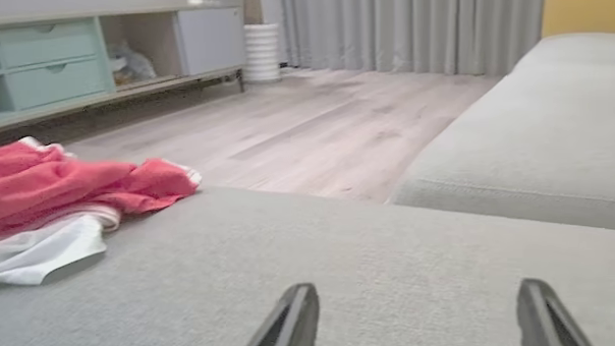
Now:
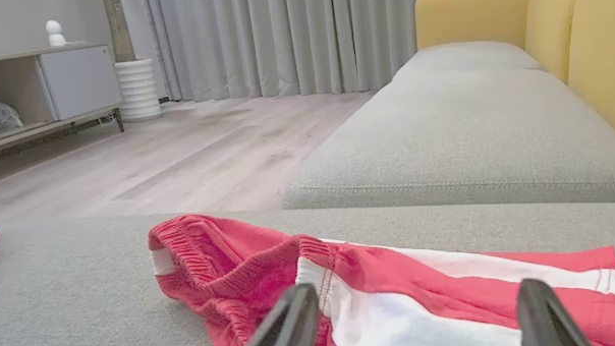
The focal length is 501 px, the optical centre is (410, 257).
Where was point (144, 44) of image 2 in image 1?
[271, 9]
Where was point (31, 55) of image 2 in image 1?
[170, 11]
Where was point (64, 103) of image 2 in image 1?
[194, 59]
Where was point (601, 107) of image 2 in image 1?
out of view
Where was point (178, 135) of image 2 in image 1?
[293, 101]
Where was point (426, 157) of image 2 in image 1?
[561, 163]
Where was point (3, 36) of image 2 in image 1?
out of view
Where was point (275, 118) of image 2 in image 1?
[386, 94]
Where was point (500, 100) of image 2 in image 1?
out of view
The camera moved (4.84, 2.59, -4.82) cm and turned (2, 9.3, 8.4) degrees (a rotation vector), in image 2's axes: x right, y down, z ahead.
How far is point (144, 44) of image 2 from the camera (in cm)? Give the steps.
In image 1: (271, 9)
Lens distortion: small
Without the rotation = (271, 9) rotated by (-2, -9.3, -8.4) degrees = (146, 45)
Shift in x = 146 - 144 = 2 px, too small to triangulate
Depth by eye ≈ 363.2 cm
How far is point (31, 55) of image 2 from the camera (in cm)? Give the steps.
In image 1: (170, 11)
Lens distortion: too large to triangulate
Depth by eye ≈ 232.3 cm
